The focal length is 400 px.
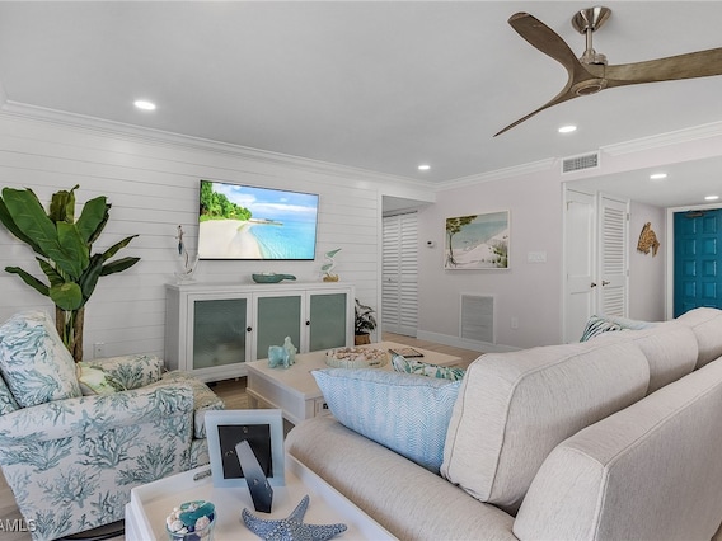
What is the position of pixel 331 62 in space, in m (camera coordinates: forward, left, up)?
(2.32, 0.17, 1.20)

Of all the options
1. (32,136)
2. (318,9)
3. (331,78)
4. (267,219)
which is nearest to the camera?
(318,9)

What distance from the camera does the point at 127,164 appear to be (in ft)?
11.3

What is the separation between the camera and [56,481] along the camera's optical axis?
4.96ft

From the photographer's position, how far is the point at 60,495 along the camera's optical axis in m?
1.53

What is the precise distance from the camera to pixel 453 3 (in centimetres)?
181

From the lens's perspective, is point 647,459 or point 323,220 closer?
point 647,459

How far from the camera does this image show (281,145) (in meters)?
3.91

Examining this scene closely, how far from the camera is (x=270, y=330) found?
3850mm

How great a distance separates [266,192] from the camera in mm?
4093

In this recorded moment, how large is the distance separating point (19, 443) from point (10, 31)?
79.3 inches

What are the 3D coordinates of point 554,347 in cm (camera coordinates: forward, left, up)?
(108, -52, -21)

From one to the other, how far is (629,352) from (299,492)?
0.99 meters

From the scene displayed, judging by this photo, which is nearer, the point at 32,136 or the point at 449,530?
the point at 449,530

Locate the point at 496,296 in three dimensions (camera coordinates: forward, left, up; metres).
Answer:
(5.06, -1.69, -0.33)

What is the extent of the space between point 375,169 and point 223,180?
1.83 meters

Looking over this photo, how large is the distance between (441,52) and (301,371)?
205cm

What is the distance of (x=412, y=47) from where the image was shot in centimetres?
216

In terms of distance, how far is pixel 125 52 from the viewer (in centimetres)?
223

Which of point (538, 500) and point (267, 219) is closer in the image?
point (538, 500)

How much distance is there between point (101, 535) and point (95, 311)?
6.87 ft

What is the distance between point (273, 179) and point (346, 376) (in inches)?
137

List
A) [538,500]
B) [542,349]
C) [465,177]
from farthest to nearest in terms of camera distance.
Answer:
[465,177], [542,349], [538,500]
